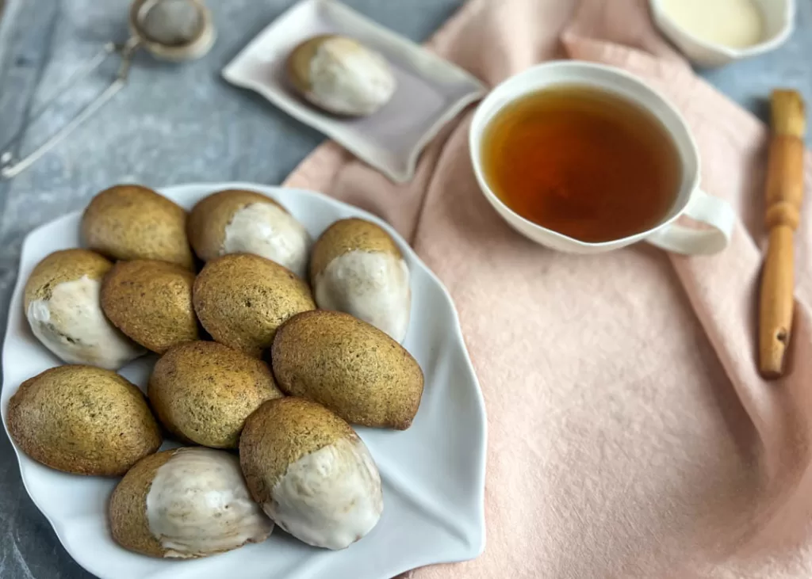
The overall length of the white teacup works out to 13 cm.
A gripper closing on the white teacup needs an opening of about 9 cm.
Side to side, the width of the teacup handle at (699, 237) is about 3 cm.
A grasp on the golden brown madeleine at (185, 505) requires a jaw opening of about 4 cm.
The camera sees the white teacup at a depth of 55 cm.
